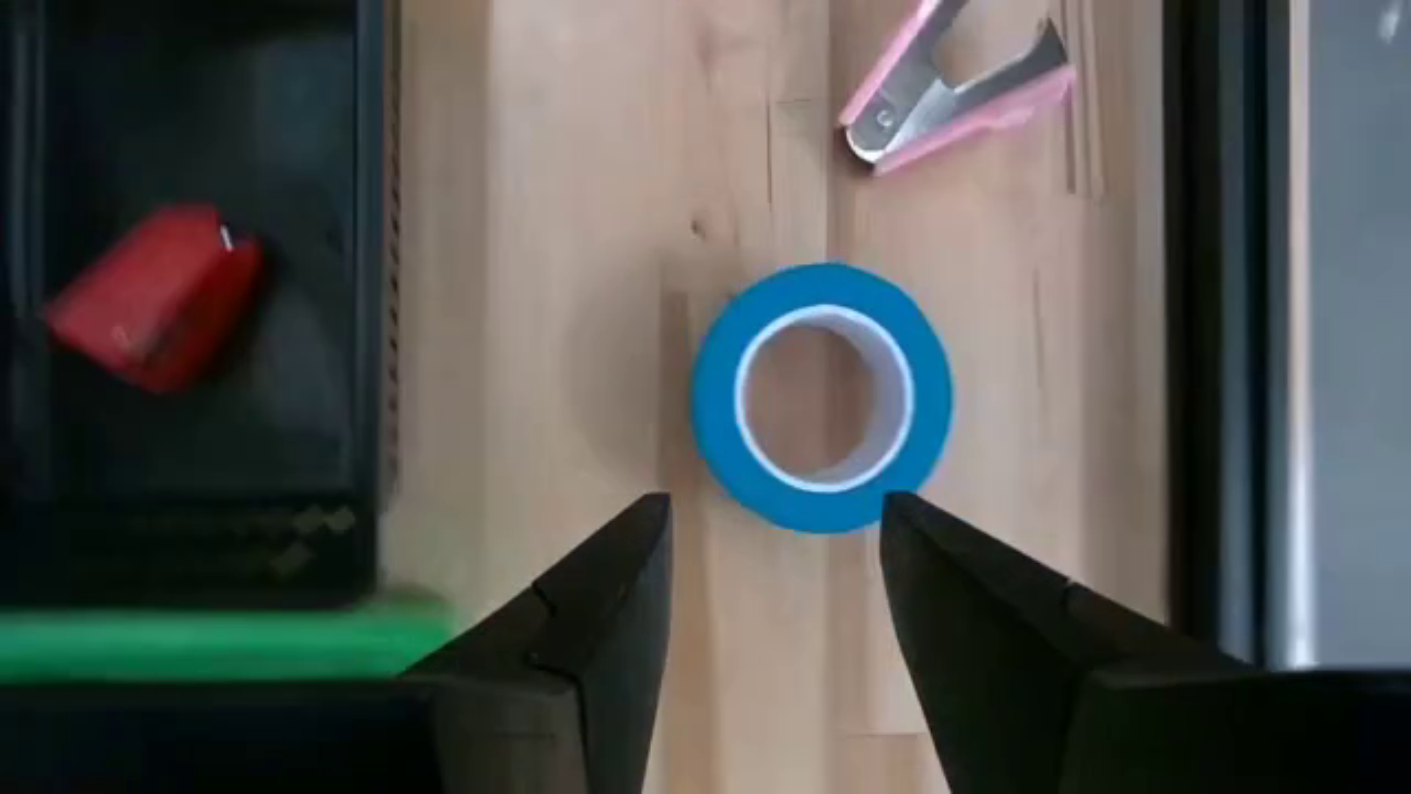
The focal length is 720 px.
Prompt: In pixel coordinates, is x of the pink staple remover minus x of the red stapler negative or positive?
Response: positive

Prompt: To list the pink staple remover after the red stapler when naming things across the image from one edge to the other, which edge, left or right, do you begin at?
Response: left

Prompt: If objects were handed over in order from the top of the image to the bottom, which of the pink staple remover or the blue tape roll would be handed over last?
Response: the blue tape roll

